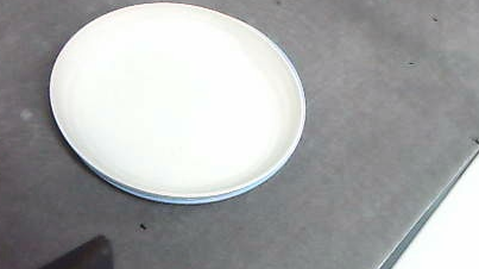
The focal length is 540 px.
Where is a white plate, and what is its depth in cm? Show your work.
Location: (180, 102)
Endpoints: (51, 103), (304, 103)
Size in the image = 304 - 51 = 253 px
Physical size ≈ 21.1 cm
Depth = focal length · physical size / size in the image = 540 · 21.1 / 253 = 45.0 cm
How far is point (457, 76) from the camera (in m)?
0.58
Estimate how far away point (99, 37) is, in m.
0.48
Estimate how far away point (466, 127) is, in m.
0.54
